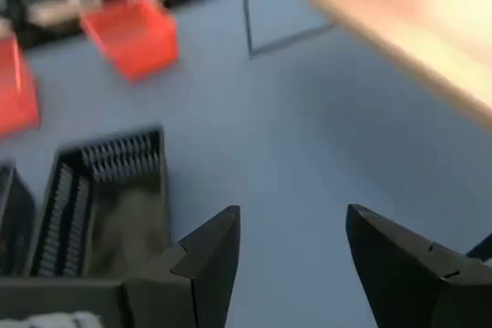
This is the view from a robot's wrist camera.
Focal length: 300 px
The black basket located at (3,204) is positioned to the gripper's left.
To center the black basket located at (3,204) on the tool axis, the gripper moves 0.254 m left and 0.073 m down.
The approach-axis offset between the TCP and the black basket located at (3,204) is 0.144 m.
